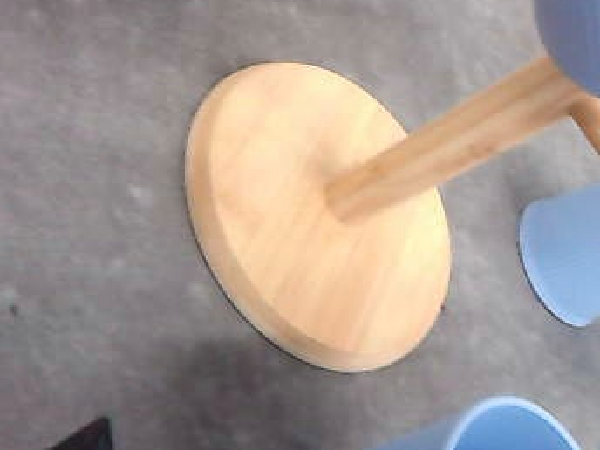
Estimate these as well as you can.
How far away does the spot at (478, 189) sit from the point where this was shot (centimeters)? Answer in JSON.
Answer:
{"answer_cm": 46.9}
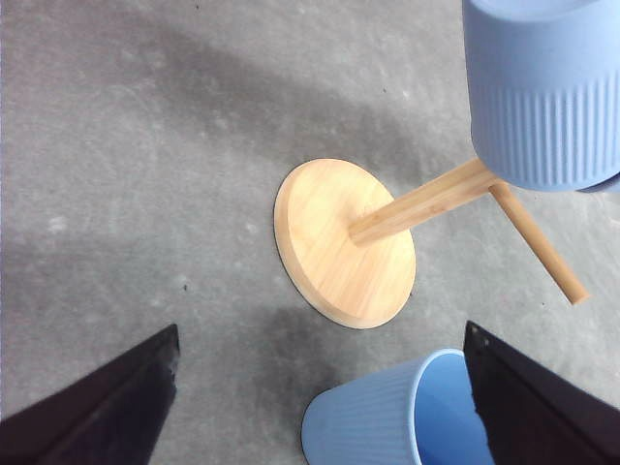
How far away does the spot at (203, 416) sit from the point where this was shot (centimeters)? Answer in JSON.
Answer:
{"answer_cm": 26.1}
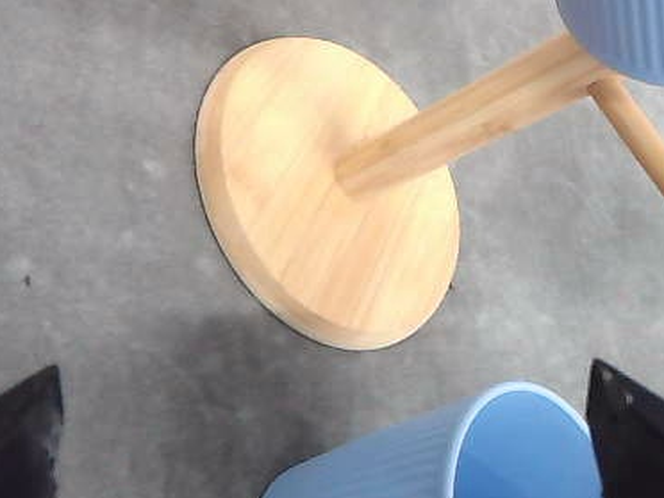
How far away does the spot at (418, 438) sit from the point where this was shot (centimeters)? Answer in JSON.
Answer:
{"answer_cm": 24.7}
